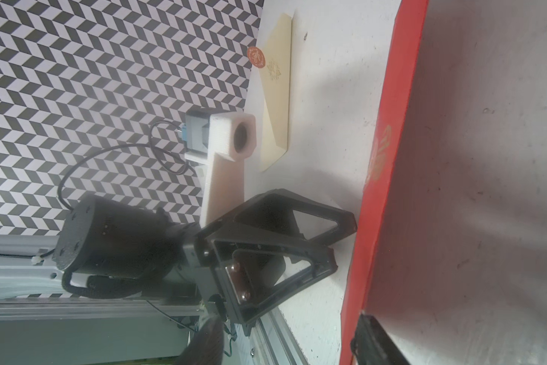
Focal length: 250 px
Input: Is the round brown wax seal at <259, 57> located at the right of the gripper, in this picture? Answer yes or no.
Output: no
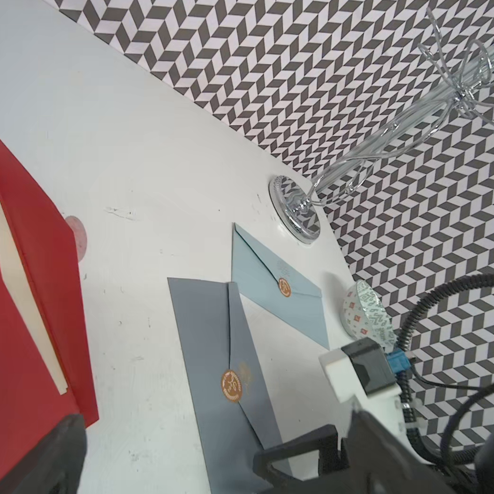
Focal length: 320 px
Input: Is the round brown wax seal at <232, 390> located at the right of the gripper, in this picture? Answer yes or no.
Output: yes
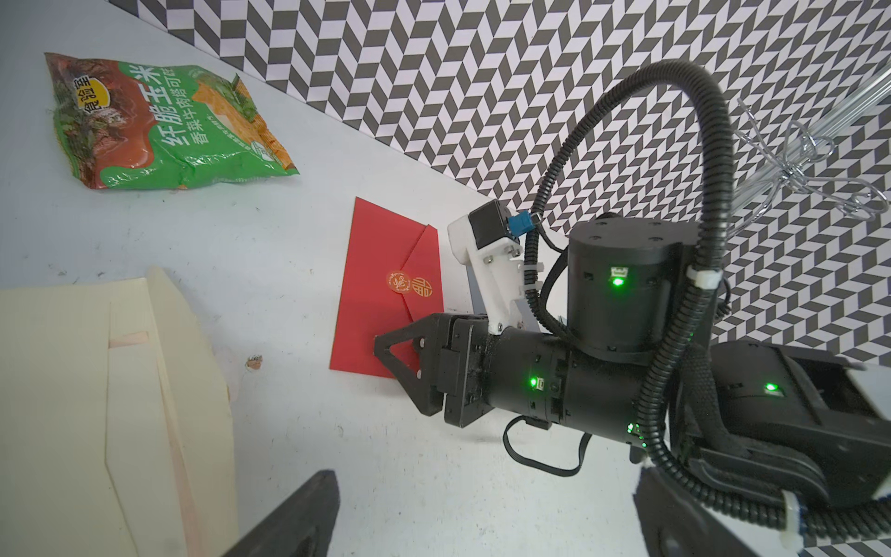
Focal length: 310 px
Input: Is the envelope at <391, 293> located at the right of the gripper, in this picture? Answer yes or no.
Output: no
